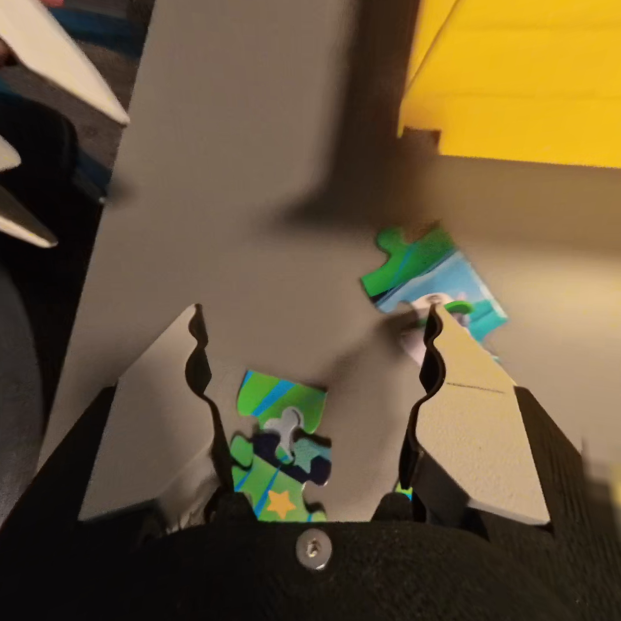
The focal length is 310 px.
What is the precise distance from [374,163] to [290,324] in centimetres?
9.0

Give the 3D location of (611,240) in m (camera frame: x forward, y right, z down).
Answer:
(0.136, 0.132, -0.030)

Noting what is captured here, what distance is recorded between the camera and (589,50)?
77mm

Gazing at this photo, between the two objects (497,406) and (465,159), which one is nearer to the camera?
(497,406)

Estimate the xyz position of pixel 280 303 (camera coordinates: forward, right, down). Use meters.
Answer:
(0.169, -0.015, -0.003)

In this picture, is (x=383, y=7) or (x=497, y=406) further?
(x=383, y=7)

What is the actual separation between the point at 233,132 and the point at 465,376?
167mm

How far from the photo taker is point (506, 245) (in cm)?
14.5

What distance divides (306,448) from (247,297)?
87mm

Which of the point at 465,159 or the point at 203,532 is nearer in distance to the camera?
the point at 203,532

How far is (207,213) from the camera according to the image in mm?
179

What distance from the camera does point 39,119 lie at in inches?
11.69

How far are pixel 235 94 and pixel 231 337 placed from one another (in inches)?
5.12

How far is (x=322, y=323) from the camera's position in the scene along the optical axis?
16.4 cm

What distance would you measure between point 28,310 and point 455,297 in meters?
0.346

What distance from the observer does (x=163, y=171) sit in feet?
0.608

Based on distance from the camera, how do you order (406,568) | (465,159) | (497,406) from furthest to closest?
(465,159)
(497,406)
(406,568)

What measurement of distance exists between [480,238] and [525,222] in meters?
0.020

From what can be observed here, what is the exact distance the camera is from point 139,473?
0.210 feet

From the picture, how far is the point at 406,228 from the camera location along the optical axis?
0.510 feet

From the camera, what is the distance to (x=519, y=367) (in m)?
0.143

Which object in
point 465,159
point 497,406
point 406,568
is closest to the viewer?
point 406,568

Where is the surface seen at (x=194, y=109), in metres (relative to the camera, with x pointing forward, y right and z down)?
(0.181, -0.063, -0.109)
